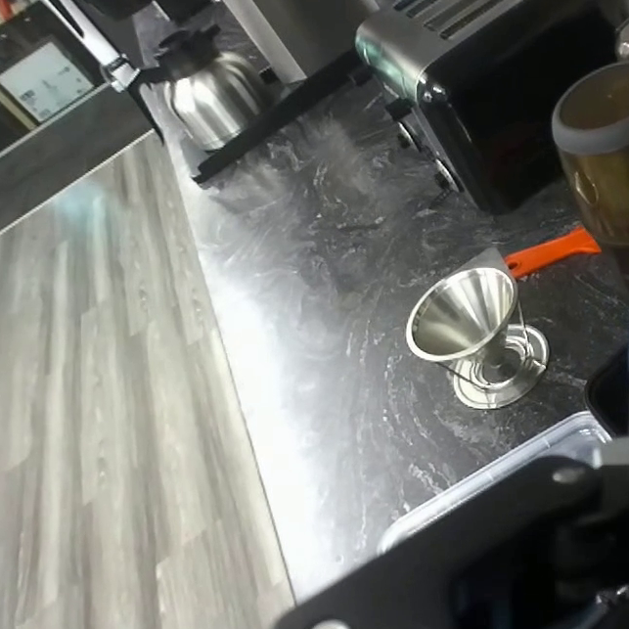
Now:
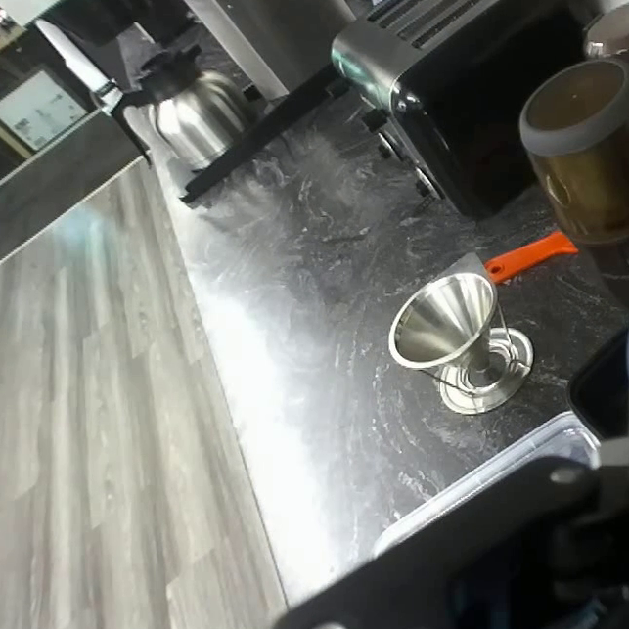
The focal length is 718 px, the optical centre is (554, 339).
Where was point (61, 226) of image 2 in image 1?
[62, 199]
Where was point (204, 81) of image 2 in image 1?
[222, 62]
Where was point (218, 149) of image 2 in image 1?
[233, 130]
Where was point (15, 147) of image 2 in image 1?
[19, 117]
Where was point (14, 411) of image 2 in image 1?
[8, 383]
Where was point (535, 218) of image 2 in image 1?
[554, 216]
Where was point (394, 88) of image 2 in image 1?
[420, 79]
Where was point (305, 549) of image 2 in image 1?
[311, 536]
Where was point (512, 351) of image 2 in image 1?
[527, 348]
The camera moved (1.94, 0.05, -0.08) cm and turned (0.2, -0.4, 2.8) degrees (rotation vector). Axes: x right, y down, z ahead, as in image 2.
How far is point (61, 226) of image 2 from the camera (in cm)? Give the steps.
Match in image 1: (62, 199)
Lens distortion: small
With the camera's turn undone = (62, 199) rotated by (-0.2, 0.4, -2.8) degrees = (63, 226)
Disparity in x = 63 − 61 = 2 px, too small to triangulate
Depth by eye ≈ 435.1 cm
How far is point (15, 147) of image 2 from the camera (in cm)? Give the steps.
Match in image 1: (19, 117)
Lens distortion: small
With the camera's turn undone = (19, 117) rotated by (-0.2, 0.4, -2.8) degrees = (17, 147)
Disparity in x = 17 − 15 = 2 px, too small to triangulate
Depth by eye ≈ 491.7 cm
